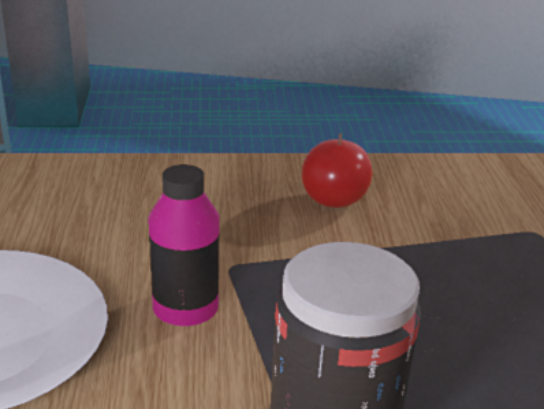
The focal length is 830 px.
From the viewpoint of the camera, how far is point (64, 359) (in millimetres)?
570

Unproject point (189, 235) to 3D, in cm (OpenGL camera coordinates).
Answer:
(-5.9, -2.2, -58.8)

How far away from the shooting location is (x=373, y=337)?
18.08 inches

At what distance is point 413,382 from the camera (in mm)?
586

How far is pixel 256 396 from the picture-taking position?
1.856 ft

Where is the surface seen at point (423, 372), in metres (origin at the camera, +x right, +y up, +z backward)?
(0.108, -0.120, -0.595)

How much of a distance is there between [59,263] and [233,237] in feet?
0.519

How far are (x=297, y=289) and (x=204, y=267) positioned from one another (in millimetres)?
153

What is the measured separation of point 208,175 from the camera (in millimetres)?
838

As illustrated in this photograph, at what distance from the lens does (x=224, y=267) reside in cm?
69.9

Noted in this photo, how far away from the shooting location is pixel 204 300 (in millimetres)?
623

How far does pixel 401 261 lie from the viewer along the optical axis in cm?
49.8

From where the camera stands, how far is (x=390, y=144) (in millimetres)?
2708

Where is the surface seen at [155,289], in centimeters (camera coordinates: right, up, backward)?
(-8.8, -6.4, -62.4)
